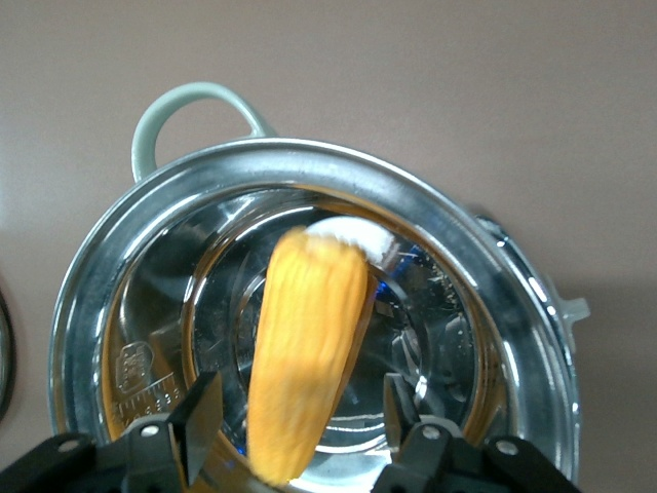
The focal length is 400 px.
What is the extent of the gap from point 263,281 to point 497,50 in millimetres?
215

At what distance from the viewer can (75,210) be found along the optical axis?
355 millimetres

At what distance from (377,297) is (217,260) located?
0.320ft

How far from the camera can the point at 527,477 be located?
9.3 centimetres

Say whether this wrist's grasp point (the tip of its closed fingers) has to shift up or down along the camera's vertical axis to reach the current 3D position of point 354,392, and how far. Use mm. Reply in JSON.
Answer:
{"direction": "down", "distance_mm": 33}

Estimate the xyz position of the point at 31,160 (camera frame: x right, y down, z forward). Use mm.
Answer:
(-278, -81, 365)

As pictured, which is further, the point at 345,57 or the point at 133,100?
the point at 133,100

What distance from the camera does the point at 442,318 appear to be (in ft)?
0.748

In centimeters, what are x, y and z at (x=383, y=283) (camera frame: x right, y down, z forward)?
(3.1, 2.1, 23.6)

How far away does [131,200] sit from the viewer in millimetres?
177

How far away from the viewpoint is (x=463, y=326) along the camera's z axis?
0.219 meters

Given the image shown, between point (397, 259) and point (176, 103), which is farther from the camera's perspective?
point (397, 259)

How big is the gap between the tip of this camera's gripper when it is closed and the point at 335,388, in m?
0.035

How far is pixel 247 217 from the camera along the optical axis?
0.712ft

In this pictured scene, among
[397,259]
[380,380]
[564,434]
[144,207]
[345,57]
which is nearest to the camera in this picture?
[564,434]

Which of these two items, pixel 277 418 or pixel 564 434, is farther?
pixel 277 418

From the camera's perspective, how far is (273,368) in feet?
0.640

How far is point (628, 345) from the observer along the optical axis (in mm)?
250

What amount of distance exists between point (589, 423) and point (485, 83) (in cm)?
23.4

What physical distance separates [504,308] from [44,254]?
1.308 ft

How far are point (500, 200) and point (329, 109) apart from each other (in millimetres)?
137

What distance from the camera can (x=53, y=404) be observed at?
7.74 inches

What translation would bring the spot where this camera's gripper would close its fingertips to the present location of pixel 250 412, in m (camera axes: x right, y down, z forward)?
(-0.031, 0.025, 0.040)

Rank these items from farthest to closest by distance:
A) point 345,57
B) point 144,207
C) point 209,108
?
point 209,108 → point 345,57 → point 144,207

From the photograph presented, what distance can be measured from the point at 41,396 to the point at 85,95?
0.288 meters

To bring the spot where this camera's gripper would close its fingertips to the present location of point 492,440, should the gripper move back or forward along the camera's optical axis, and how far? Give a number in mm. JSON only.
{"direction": "back", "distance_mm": 56}

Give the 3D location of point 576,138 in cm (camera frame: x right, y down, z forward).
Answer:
(15.6, -7.0, 25.0)
